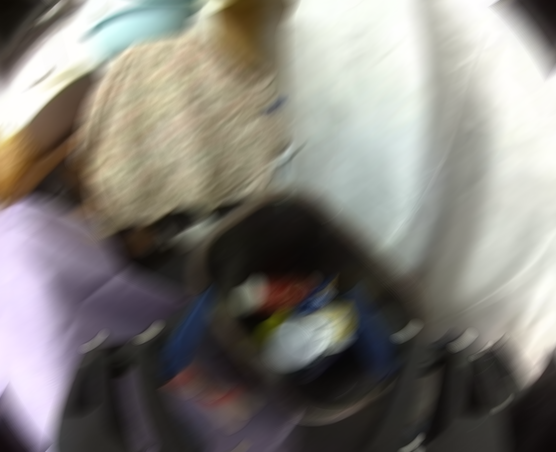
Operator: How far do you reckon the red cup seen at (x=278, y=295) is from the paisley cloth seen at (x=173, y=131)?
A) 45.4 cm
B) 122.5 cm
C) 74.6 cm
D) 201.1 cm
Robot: A
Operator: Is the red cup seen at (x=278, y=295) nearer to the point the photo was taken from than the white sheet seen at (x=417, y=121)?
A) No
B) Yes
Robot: A
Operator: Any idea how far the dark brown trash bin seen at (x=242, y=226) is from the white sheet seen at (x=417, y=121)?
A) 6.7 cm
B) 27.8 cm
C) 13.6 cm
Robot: B
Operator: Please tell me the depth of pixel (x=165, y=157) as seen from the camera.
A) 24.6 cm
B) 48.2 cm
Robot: B
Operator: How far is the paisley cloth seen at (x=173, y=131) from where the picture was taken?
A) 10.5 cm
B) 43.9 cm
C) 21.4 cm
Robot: B
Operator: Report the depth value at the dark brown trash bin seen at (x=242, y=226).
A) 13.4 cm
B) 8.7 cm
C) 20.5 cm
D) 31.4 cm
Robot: D
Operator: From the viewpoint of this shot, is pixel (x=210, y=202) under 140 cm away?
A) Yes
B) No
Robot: A
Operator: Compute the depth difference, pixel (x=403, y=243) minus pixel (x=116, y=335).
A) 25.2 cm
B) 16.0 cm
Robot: B
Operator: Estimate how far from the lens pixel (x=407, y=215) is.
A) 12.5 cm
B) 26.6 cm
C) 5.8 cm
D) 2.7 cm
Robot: B
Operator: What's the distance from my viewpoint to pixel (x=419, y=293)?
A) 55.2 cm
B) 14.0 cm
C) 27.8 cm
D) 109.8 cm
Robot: C
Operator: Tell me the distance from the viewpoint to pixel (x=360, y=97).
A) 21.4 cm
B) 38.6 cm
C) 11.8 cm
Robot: A
